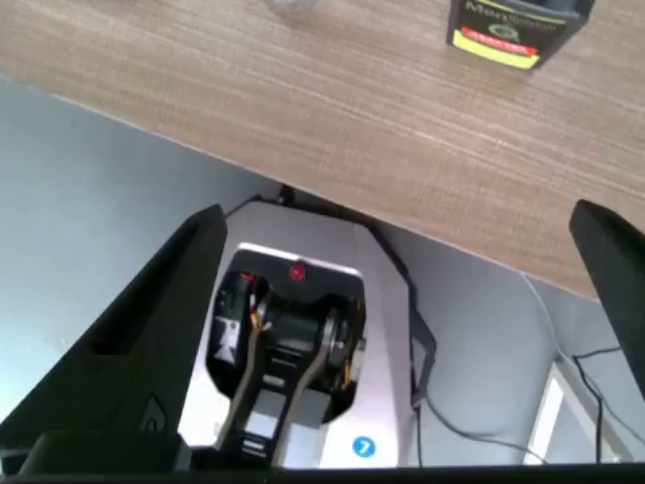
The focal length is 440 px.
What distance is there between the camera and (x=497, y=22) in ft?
0.707

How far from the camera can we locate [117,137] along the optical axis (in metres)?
1.094

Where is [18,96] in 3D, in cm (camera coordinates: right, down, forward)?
(-74.8, -36.1, 114.3)

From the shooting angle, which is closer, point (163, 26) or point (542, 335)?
point (163, 26)

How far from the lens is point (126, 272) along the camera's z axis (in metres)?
1.136

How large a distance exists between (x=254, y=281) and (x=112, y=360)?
793mm

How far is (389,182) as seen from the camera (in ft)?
1.027

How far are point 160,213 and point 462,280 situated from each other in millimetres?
740

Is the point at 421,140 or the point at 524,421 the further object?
the point at 524,421

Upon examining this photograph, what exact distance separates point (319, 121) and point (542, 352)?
938 mm

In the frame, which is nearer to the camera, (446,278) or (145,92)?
(145,92)

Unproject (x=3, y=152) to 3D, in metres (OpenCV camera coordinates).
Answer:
(-0.797, -0.225, 1.165)

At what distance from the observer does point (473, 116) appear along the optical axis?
29.3cm

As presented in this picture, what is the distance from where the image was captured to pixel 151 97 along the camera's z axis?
338mm

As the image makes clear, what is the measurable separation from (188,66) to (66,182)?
96.7cm

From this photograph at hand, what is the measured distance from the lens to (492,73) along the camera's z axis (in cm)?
28.6

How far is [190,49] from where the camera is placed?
1.074 feet

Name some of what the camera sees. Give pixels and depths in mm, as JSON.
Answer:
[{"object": "dark bottle", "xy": [518, 27], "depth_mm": 214}]
